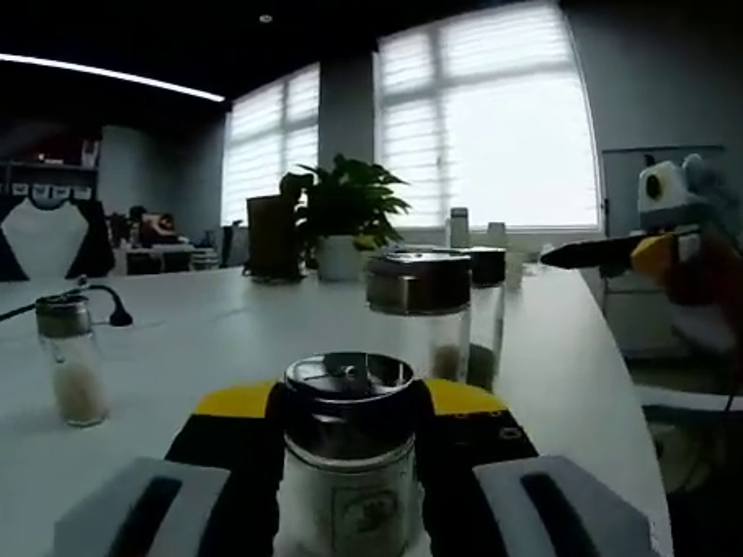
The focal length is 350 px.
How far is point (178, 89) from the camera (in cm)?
337.8
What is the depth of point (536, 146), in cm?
210.3
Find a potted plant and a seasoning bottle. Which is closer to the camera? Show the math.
Potted plant: pixel (343, 203), depth: about 96.4 cm
Seasoning bottle: pixel (64, 317), depth: about 16.1 cm
Compare the depths: 16.1 < 96.4
Closer: seasoning bottle
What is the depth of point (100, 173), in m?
3.93
